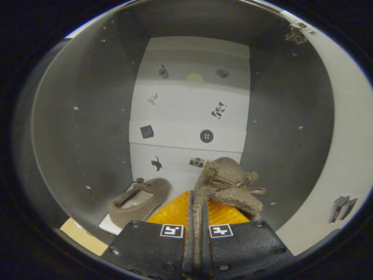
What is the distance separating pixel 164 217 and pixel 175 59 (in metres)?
0.438

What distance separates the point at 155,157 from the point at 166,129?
0.101 m

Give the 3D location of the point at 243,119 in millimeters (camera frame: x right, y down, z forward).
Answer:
(165, -70, 343)

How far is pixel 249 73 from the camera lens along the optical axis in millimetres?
323

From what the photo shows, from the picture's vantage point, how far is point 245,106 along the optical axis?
1.110 ft

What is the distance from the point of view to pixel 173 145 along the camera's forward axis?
0.357m

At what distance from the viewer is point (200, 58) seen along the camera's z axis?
325mm

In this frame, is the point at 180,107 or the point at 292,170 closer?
the point at 292,170

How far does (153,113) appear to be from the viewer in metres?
0.350

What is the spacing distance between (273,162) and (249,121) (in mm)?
169

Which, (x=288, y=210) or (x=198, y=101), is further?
(x=198, y=101)

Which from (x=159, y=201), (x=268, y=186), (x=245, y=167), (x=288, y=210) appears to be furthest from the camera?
(x=245, y=167)

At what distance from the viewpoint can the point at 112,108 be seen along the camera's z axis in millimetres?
258

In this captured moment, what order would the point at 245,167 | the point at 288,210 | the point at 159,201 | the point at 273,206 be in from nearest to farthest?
the point at 288,210 < the point at 273,206 < the point at 159,201 < the point at 245,167

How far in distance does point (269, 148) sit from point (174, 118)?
0.257 m

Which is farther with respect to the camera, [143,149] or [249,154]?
[143,149]

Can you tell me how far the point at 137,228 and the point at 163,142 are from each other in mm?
306

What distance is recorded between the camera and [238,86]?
33.2 centimetres

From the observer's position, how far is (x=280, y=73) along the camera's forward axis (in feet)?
0.559

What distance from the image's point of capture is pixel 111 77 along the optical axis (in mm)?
220

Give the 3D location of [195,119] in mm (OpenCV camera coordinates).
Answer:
(24, -65, 348)

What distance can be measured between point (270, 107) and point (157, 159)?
1.108 ft

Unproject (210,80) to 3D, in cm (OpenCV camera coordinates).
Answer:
(6.7, -20.2, 33.4)
